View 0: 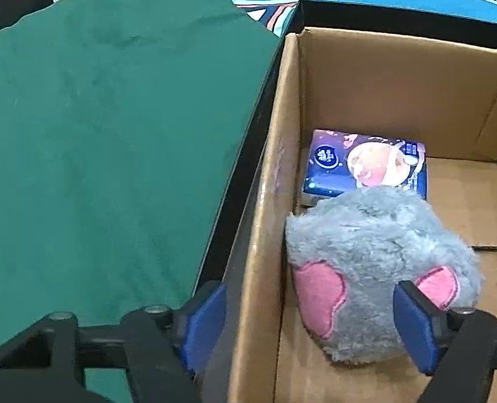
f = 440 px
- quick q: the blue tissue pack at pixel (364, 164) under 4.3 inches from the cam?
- no
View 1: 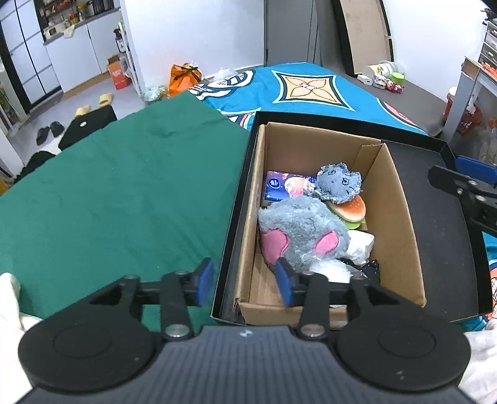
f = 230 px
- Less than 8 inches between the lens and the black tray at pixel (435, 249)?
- no
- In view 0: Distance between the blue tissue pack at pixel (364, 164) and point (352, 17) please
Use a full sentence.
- The 3D distance between the blue tissue pack at pixel (364, 164) and point (352, 17) comes to 6.8 inches.
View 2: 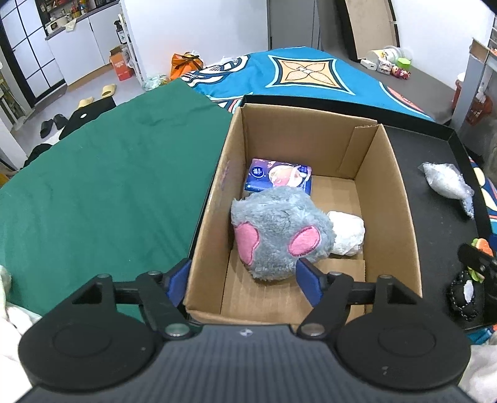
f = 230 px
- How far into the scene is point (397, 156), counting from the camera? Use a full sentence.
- The photo places point (397, 156) at a depth of 11.9 inches.
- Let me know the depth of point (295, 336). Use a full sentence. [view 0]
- The camera sees point (295, 336) at a depth of 8.8 inches.
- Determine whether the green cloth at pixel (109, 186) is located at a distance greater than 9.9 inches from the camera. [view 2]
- yes
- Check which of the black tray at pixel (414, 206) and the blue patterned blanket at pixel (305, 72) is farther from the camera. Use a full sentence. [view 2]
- Comparing the blue patterned blanket at pixel (305, 72) and the black tray at pixel (414, 206), the more distant object is the blue patterned blanket.
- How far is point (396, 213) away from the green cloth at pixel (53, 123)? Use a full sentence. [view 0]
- In the real scene, point (396, 213) and the green cloth at pixel (53, 123) are separated by 12.2 inches, point to point.
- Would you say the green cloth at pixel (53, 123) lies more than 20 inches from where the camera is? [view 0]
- no
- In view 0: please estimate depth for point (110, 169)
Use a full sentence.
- Measured from the camera, point (110, 169) is 12.8 inches away.
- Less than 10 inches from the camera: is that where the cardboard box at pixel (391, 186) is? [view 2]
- yes
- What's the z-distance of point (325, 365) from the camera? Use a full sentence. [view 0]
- In camera coordinates, point (325, 365) has a depth of 8.5 inches.
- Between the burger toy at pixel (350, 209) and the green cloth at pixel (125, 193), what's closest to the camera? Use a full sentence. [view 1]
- Of the burger toy at pixel (350, 209) and the green cloth at pixel (125, 193), nearest the camera position is the burger toy.
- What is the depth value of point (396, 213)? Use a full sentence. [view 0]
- The camera depth at point (396, 213) is 7.3 inches.
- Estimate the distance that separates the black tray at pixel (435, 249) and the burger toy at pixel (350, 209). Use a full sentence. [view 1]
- The estimated distance from the burger toy at pixel (350, 209) to the black tray at pixel (435, 249) is 7.0 inches.
